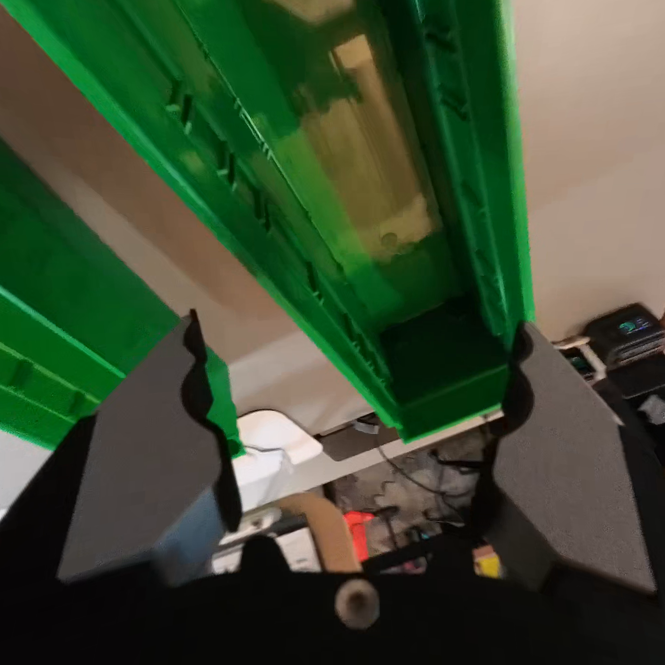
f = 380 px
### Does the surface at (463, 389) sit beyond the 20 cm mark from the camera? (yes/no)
Yes

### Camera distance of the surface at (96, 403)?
Roughly 33.5 cm

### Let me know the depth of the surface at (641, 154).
Roughly 30.6 cm

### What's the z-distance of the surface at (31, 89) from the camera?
Roughly 22.2 cm

